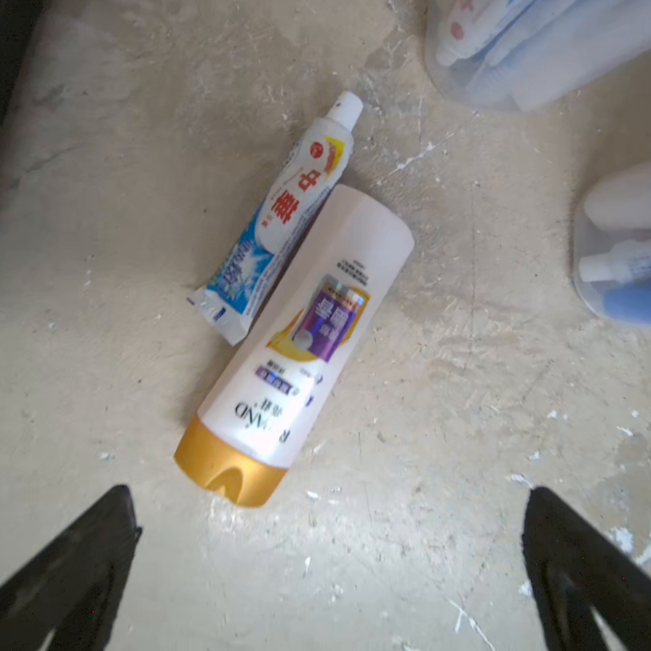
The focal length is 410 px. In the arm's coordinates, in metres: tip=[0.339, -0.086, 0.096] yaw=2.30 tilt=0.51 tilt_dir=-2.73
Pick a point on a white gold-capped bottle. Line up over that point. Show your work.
White gold-capped bottle: pixel (305, 336)
Going straight down, the gripper lands at: (302, 424)
Error right in the picture ≈ 0.002 m
Error up in the picture ≈ 0.032 m
Picture right, in the arm's axes = (cos(yaw), sin(yaw)) = (cos(2.30), sin(2.30)) = (-0.666, 0.746)
Picture up, in the arm's axes = (-sin(yaw), cos(yaw)) = (-0.746, -0.666)
Move = error right × picture right + error up × picture up = 0.002 × (-0.666, 0.746) + 0.032 × (-0.746, -0.666) = (-0.025, -0.020) m
Target = tip + move = (0.339, -0.086) + (-0.025, -0.020) = (0.314, -0.106) m
Distance to move = √((-0.025)² + (-0.020)²) = 0.032 m
Lined up before the move (within 0.02 m)? 0.032 ≥ 0.02, so no
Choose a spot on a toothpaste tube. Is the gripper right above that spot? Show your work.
Toothpaste tube: pixel (286, 210)
Going straight down, the gripper lands at: (302, 424)
Error right in the picture ≈ -0.006 m
Error up in the picture ≈ 0.076 m
Picture right, in the arm's axes = (cos(yaw), sin(yaw)) = (cos(2.30), sin(2.30)) = (-0.666, 0.746)
Picture up, in the arm's axes = (-sin(yaw), cos(yaw)) = (-0.746, -0.666)
Move = error right × picture right + error up × picture up = -0.006 × (-0.666, 0.746) + 0.076 × (-0.746, -0.666) = (-0.053, -0.055) m
Target = tip + move = (0.339, -0.086) + (-0.053, -0.055) = (0.286, -0.141) m
Distance to move = √((-0.053)² + (-0.055)²) = 0.076 m
Lined up (within 0.02 m)? 0.076 ≥ 0.02, so no
